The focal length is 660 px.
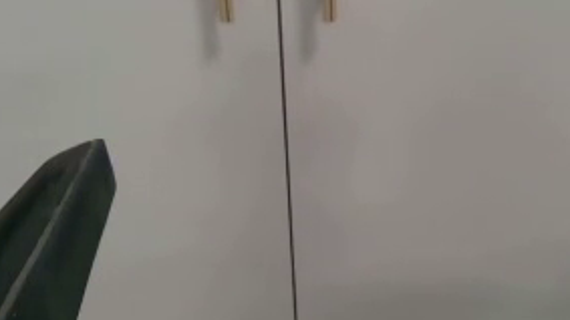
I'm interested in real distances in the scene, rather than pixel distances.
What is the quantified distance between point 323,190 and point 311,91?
0.375ft

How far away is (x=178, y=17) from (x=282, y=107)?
12.1 centimetres

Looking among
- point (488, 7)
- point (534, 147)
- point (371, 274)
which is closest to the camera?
point (488, 7)

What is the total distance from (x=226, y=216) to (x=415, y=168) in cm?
19.8

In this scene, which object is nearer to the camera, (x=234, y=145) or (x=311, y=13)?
(x=311, y=13)

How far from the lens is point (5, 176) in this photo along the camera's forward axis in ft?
2.145

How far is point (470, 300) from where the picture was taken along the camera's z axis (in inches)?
29.36

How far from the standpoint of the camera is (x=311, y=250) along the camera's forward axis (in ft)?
2.314

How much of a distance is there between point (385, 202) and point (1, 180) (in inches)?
15.03

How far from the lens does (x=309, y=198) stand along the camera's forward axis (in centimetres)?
66.0

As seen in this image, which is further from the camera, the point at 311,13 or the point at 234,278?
the point at 234,278

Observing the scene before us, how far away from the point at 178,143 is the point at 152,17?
0.419ft

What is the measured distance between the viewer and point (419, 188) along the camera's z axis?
25.56 inches

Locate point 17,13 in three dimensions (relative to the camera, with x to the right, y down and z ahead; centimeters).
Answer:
(-22.1, -12.0, 55.2)

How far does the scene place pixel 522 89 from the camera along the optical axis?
57.9cm

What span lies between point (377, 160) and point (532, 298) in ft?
0.911

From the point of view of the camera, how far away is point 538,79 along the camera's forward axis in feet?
1.879

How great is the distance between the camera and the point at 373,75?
575mm

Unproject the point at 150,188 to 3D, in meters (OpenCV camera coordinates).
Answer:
(-0.135, 0.029, 0.658)

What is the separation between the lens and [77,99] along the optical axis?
60.0cm

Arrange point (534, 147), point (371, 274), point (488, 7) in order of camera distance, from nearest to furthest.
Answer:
point (488, 7) < point (534, 147) < point (371, 274)

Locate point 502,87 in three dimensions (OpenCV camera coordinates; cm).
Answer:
(19.1, -6.4, 57.8)
